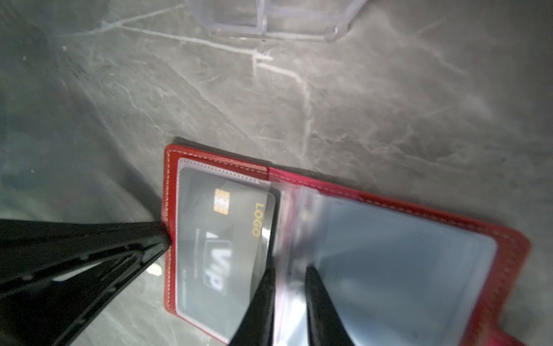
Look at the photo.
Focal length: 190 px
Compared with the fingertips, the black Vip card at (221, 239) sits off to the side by 3.5 cm to the left.
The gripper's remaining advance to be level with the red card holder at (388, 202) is 0.5 cm.
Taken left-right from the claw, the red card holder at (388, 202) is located 4.3 cm to the right.
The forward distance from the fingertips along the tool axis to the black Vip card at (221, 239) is 1.6 cm.
